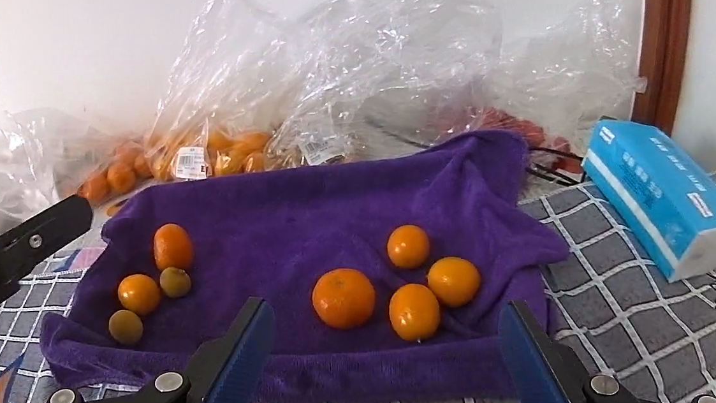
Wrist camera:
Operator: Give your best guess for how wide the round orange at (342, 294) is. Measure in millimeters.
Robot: 40 mm
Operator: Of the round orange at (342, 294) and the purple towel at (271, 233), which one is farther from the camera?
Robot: the purple towel
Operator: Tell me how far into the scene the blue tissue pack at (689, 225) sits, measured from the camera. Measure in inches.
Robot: 8.5 in
